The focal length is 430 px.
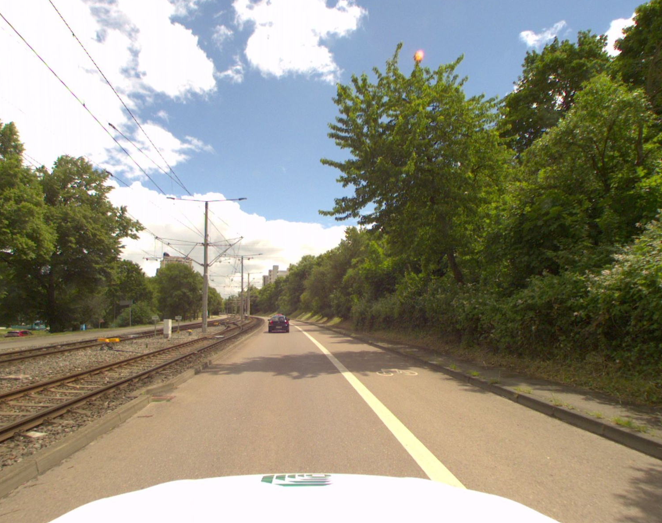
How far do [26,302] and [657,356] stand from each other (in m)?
38.0

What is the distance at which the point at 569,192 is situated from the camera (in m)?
12.5

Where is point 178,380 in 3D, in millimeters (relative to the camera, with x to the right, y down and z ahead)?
(-3334, 2561, 8882)

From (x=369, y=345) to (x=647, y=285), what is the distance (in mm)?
13495

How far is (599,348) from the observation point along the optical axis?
866cm

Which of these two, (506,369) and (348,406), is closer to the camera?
(348,406)

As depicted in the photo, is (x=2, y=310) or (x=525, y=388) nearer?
(x=525, y=388)

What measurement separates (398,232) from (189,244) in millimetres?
22680

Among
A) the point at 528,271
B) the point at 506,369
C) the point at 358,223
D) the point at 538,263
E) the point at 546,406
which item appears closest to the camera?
the point at 546,406

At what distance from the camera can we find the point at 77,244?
3085 cm

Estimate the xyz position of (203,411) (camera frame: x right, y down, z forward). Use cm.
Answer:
(-206, 237, 651)

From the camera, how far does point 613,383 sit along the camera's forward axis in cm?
753

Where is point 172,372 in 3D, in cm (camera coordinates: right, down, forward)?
(-412, 284, 1053)

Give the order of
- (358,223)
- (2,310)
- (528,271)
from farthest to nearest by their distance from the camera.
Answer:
(2,310) > (358,223) > (528,271)

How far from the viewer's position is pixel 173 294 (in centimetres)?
7320

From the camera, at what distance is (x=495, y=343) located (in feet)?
39.8

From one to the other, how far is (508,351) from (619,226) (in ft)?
13.1

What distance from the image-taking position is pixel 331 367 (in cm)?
1201

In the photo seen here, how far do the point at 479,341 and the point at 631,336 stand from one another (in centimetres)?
502

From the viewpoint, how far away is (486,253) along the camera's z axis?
13.9 m

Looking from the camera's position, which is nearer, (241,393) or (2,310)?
(241,393)

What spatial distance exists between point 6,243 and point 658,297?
90.6ft

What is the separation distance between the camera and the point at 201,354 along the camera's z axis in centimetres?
1600
